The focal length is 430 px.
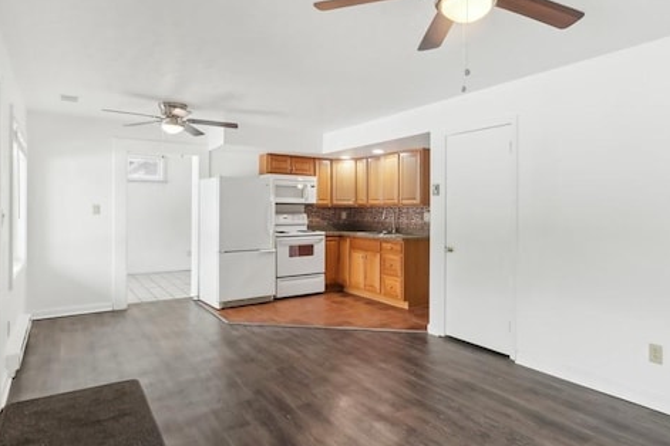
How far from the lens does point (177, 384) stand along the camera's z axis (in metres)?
3.34

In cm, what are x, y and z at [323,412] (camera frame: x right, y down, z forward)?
(-6, 119, 278)

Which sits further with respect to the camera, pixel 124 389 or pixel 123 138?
pixel 123 138

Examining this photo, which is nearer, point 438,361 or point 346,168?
point 438,361

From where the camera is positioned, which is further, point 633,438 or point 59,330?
point 59,330

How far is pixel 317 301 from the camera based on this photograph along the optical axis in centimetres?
593

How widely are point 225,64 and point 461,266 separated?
107 inches

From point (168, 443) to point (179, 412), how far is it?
37 centimetres

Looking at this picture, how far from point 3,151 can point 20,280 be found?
2101 millimetres

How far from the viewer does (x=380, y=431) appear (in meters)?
2.52

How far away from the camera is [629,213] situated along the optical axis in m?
2.73

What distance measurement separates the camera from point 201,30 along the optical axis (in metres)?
2.77

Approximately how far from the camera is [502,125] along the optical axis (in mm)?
3584

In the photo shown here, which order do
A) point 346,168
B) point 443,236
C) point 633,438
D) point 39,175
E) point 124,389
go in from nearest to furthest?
point 633,438 → point 124,389 → point 443,236 → point 39,175 → point 346,168

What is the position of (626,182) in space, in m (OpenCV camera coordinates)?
(1.99, -0.28, 2.74)

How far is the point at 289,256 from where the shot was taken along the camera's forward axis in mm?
6109

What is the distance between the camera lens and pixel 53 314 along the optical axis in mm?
5430

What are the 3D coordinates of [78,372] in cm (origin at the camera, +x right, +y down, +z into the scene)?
(-197, 116, 366)

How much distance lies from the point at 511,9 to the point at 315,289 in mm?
5031

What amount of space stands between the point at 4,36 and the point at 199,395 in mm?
2708

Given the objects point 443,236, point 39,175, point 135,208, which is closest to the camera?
point 443,236

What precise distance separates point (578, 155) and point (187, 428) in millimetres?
3173

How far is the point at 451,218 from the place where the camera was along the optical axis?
415 cm
